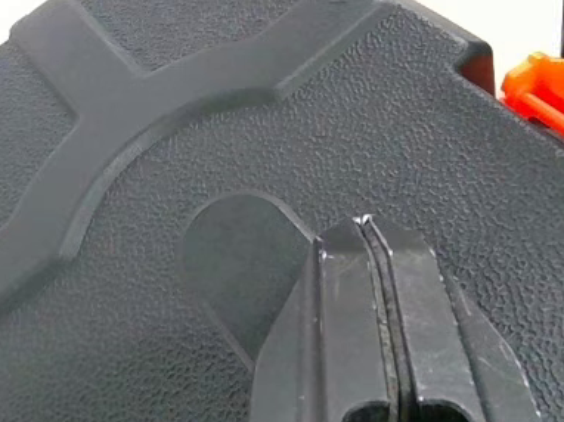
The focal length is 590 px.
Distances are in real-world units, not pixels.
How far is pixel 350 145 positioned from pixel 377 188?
1.2cm

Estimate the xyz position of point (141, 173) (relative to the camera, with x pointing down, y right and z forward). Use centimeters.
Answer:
(-0.8, -3.1, 13.1)

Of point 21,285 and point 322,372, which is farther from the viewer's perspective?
point 21,285

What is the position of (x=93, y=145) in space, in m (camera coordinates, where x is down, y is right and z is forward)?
(-0.015, -0.043, 0.137)

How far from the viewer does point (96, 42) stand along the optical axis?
0.154 metres

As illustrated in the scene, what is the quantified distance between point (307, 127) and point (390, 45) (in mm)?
26

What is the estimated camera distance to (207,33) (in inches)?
5.72

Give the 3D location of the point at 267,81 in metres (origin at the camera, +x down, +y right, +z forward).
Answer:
(-0.029, -0.003, 0.129)

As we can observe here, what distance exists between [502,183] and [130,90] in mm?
88

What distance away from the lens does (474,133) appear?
111 mm

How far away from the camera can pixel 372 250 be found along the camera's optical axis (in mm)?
84

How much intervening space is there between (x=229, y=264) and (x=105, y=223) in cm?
3.2

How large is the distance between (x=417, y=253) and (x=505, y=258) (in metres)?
0.026

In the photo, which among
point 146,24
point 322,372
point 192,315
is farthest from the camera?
point 146,24

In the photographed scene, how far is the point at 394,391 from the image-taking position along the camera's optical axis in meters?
0.061

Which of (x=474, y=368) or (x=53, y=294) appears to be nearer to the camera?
(x=474, y=368)

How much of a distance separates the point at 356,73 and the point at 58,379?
0.086 m

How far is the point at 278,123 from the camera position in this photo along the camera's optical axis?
0.413 ft

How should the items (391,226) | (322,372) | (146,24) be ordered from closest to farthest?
1. (322,372)
2. (391,226)
3. (146,24)

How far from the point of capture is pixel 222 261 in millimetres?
114

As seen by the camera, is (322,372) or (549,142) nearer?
(322,372)

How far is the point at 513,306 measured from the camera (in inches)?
3.73

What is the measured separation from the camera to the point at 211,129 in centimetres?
13.1
